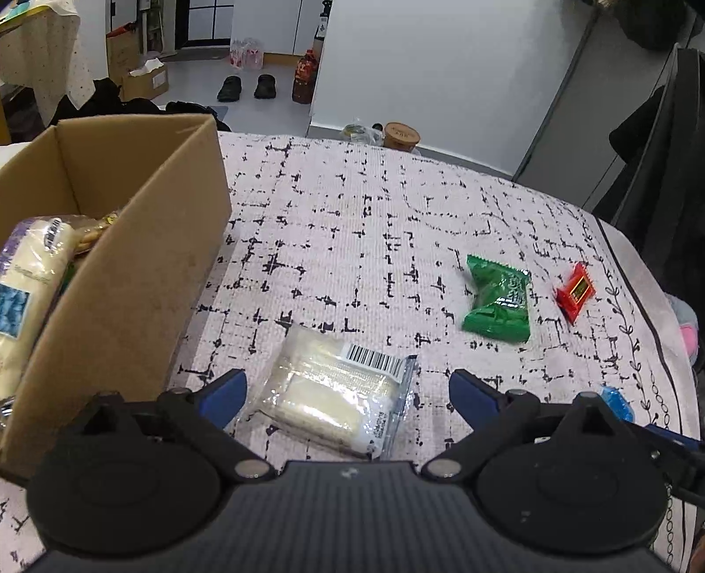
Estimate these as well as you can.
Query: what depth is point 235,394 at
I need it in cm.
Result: 12.1 cm from the camera.
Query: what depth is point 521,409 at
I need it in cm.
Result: 8.1 cm from the camera.
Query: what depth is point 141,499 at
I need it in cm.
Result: 4.3 cm from the camera.
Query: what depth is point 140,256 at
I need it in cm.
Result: 11.4 cm from the camera.
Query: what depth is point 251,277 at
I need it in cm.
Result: 21.2 cm from the camera.
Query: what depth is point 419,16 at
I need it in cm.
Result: 80.0 cm from the camera.
